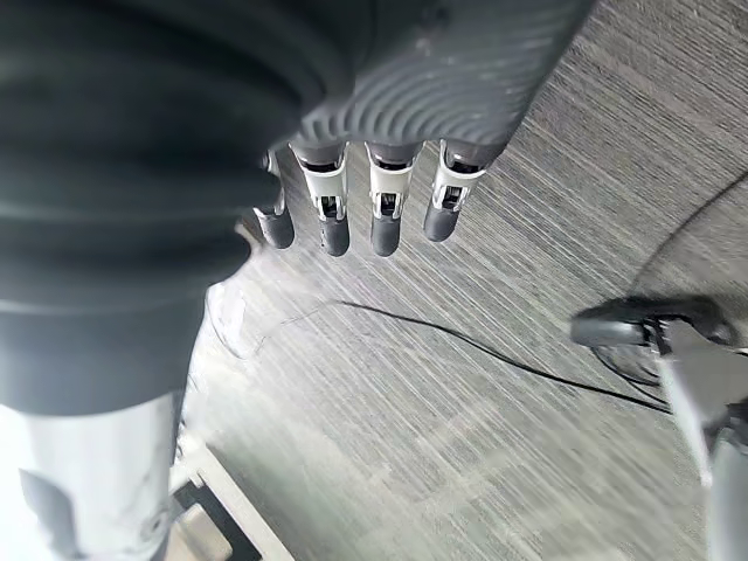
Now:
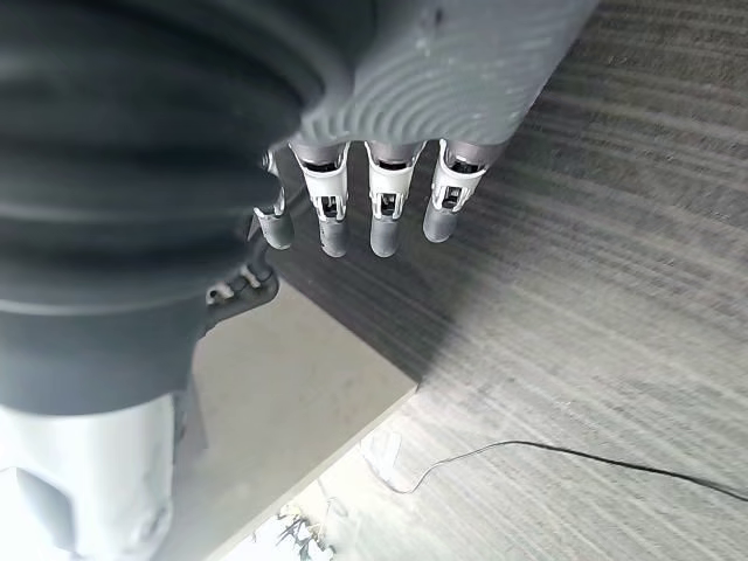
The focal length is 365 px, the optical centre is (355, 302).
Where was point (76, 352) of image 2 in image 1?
on the gripper
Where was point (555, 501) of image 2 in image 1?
[355, 354]
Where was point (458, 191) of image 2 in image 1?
on the gripper
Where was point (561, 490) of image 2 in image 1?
[362, 345]
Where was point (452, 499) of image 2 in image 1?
[283, 360]
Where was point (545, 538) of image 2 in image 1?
[345, 386]
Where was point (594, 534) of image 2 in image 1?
[377, 379]
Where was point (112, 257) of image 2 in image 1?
on the gripper
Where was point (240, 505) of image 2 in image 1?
hidden
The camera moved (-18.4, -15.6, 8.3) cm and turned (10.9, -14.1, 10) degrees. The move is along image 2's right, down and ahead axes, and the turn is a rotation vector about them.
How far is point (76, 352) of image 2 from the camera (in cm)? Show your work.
In image 1: it moves with the camera, so can't triangulate
Estimated depth ≈ 4.7 cm
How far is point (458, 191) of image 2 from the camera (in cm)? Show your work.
In image 1: it moves with the camera, so can't triangulate
Estimated depth ≈ 16.6 cm
